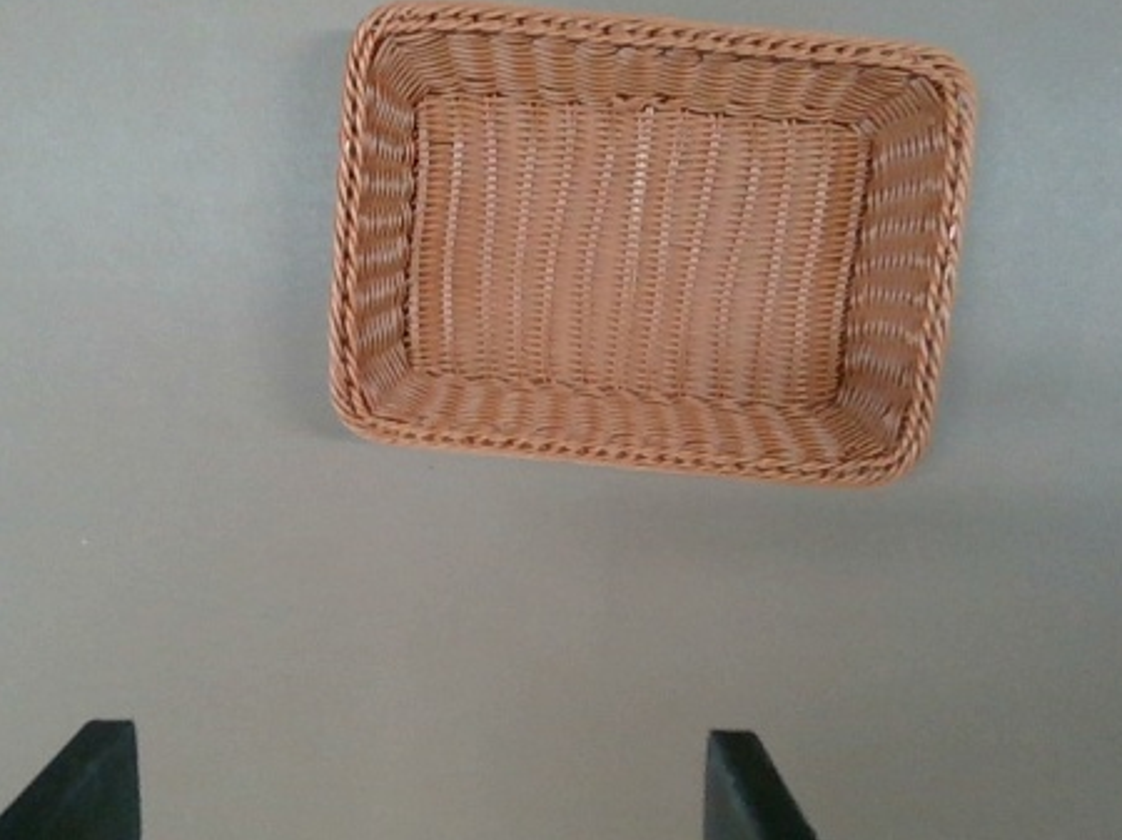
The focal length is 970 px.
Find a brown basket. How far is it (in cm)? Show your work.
Position in the image: (639, 243)
Edges: (338, 212), (953, 272)
Size in pixels = √((953 - 338)² + (272 - 212)²) = 618 px
True size ≈ 34.4 cm
Distance = focal length × true size / size in pixels = 970 × 34.4 / 618 = 54.0 cm
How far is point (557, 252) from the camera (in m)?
0.599
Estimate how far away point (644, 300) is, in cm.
60.3
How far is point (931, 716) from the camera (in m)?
0.641
